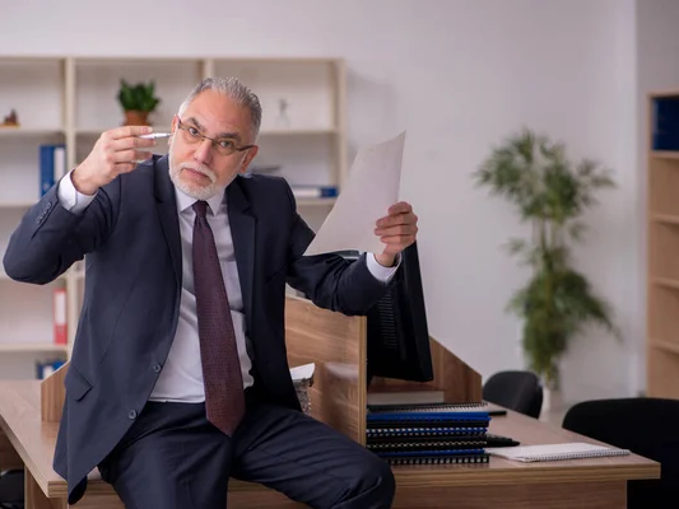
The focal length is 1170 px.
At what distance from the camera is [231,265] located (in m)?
2.70

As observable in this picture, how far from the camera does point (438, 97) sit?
25.9 feet

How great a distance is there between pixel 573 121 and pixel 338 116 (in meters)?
1.73

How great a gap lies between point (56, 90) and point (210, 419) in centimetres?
535

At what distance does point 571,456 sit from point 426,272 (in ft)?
17.1

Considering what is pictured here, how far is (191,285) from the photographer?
8.61ft

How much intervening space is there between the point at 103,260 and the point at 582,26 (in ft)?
20.1

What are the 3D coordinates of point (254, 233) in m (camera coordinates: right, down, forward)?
(-0.20, -0.05, 2.71)

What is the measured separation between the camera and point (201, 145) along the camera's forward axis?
252cm

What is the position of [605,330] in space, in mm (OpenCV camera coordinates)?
(1862, 530, 8192)

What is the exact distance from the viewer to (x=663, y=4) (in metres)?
7.96

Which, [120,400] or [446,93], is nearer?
[120,400]

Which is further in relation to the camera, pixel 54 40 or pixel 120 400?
pixel 54 40

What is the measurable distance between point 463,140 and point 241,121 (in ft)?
18.0

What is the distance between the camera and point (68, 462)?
2.49 meters

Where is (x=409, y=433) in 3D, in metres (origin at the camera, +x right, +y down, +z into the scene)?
(0.17, 0.42, 2.77)

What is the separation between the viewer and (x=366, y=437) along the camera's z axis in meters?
2.75

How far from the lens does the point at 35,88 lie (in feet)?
24.4

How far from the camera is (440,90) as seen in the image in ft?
25.8

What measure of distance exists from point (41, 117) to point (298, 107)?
1662mm
